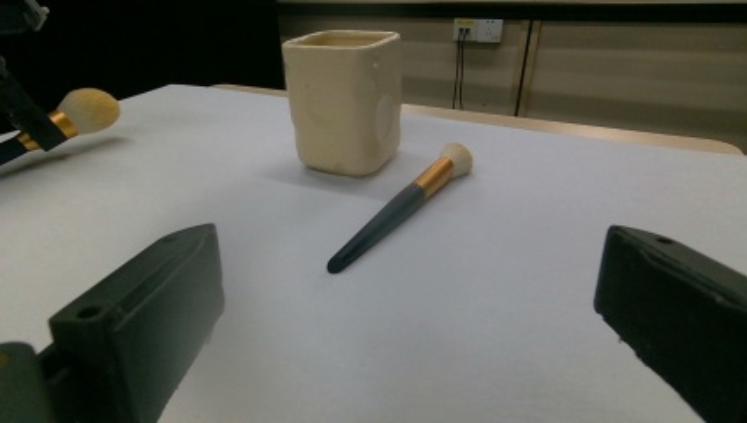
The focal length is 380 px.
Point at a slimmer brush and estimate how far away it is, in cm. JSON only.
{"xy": [400, 210], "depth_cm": 27.2}
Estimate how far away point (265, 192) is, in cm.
32.3
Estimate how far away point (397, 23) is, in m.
1.502
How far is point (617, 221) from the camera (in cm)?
26.5
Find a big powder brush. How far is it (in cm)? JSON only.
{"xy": [76, 115], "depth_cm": 40.4}
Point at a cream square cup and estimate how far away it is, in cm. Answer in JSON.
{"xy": [342, 99], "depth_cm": 29.6}
